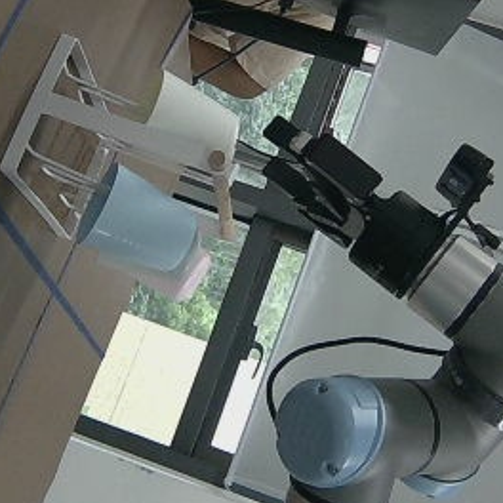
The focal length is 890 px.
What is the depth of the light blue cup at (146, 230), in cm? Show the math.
Real size ≈ 9.7 cm
Edges: (90, 198), (189, 254)
Apparent size = √((189 - 90)² + (254 - 198)²) = 114 px
Distance = focal length · real size / apparent size = 890 · 9.7 / 114 = 75.7 cm
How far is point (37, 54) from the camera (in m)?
0.72
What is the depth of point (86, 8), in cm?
80.8
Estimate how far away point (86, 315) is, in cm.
104.8
